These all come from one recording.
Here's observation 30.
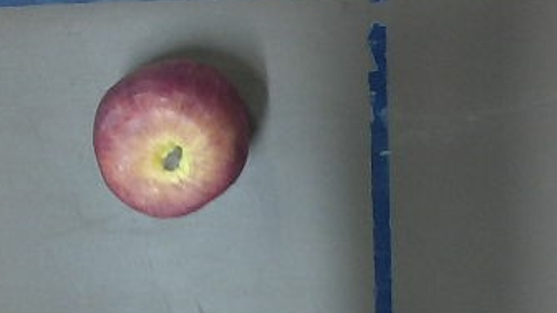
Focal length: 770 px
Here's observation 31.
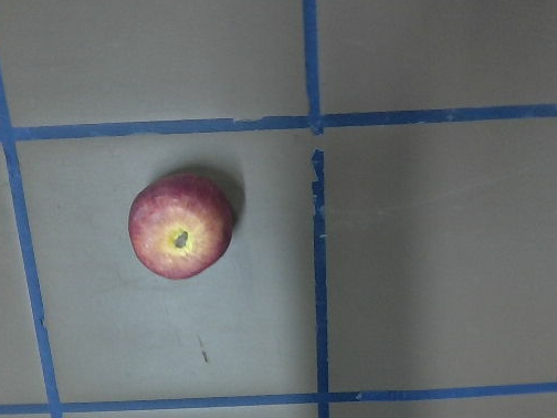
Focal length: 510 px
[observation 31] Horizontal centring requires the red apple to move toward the right.
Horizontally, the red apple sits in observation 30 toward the left.
